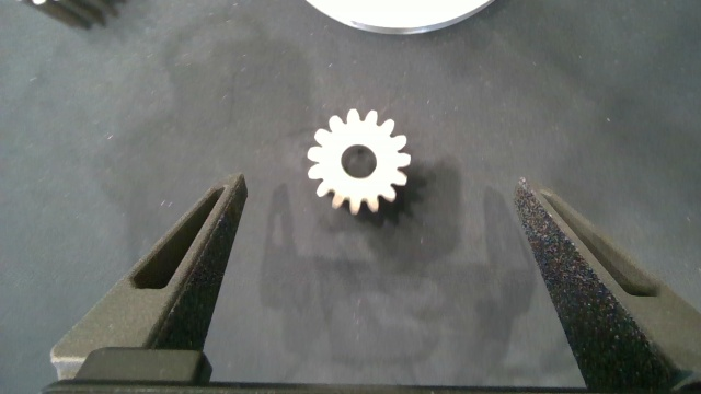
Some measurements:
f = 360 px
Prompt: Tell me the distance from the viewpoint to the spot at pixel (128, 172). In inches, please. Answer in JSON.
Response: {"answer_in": 6.8}

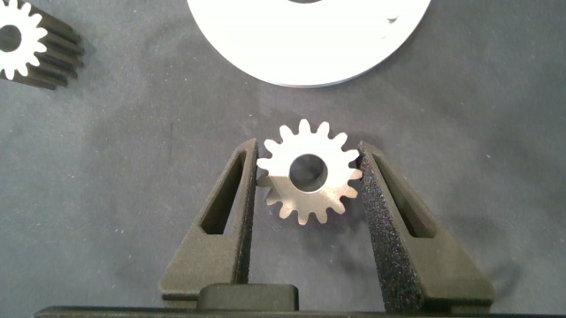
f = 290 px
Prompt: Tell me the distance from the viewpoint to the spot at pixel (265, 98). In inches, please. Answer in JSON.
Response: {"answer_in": 6.3}

